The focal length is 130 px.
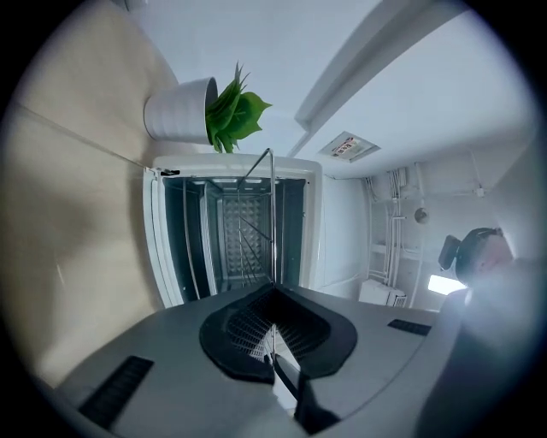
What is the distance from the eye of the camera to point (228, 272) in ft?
1.404

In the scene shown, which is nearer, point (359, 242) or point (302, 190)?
point (302, 190)

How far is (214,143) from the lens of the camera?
0.167 metres

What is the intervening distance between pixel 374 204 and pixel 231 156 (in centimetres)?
258.2

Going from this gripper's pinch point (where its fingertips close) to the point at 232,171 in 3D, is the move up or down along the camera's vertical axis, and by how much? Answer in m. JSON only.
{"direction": "up", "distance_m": 0.118}

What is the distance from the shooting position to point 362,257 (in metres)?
2.065

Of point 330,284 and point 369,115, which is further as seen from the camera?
point 330,284

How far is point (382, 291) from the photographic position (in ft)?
4.884

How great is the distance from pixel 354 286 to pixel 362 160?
2.140 metres

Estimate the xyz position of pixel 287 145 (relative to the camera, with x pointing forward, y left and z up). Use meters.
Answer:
(1.225, -0.138, 0.753)

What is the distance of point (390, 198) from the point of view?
1.632 meters

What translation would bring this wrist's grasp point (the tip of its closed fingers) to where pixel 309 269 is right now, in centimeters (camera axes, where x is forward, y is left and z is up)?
(10.2, -5.4, -3.7)

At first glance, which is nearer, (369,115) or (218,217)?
(218,217)

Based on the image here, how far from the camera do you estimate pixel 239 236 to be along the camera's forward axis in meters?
0.425

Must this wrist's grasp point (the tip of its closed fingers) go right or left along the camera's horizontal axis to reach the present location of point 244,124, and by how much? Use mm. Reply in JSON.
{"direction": "left", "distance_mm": 50}

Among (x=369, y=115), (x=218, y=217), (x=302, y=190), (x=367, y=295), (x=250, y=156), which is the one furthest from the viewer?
(x=367, y=295)

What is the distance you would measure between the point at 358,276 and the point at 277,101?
2.792 metres

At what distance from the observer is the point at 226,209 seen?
404 mm

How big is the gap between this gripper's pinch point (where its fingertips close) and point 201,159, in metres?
0.171

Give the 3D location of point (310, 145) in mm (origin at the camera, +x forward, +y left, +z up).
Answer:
(1123, -350, 703)

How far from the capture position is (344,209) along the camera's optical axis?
199.1 cm

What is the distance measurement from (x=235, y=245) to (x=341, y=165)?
173.5cm

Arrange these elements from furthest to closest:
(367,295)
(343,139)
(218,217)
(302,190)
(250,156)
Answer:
(367,295)
(343,139)
(218,217)
(302,190)
(250,156)

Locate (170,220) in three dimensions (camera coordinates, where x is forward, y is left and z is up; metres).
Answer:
(0.177, 0.168, -0.004)

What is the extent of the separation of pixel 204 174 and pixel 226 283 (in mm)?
376

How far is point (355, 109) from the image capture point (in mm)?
626

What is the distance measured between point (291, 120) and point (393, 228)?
2.124 m
